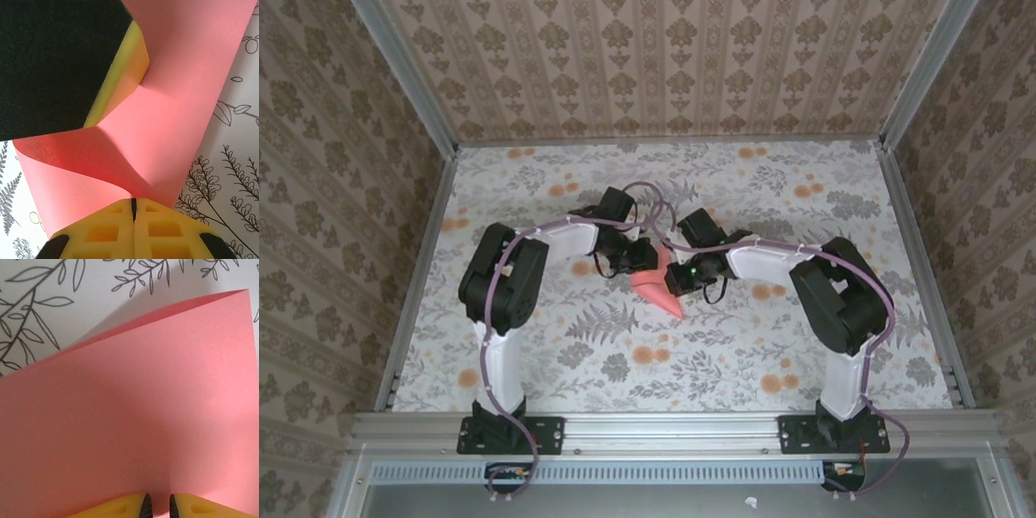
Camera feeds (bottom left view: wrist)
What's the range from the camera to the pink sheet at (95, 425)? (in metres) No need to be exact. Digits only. 0.08
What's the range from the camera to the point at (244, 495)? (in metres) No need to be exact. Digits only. 0.11
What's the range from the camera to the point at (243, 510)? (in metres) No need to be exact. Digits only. 0.12
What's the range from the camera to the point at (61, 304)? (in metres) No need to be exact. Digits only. 0.07
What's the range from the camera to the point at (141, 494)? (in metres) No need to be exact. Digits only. 0.09
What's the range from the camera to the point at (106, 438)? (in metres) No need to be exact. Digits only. 0.08
